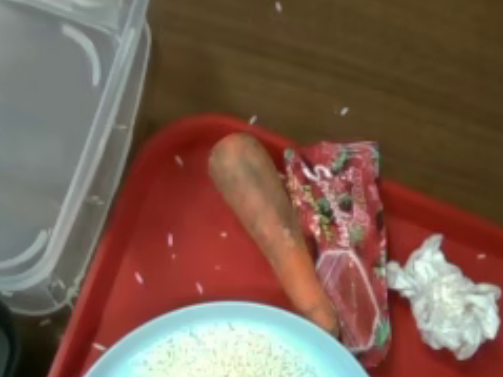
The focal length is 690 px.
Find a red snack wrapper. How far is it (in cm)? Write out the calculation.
Location: (331, 169)
Edge pixels: (330, 141), (349, 351)
Size in pixels = sqrt((349 - 330)^2 + (351 - 141)^2) = 211 px
Real size ≈ 12.2 cm
Distance = focal length * real size / size in pixels = 690 * 12.2 / 211 = 39.9 cm
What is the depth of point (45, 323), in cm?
35.6
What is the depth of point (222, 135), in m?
0.397
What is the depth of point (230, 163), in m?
0.370
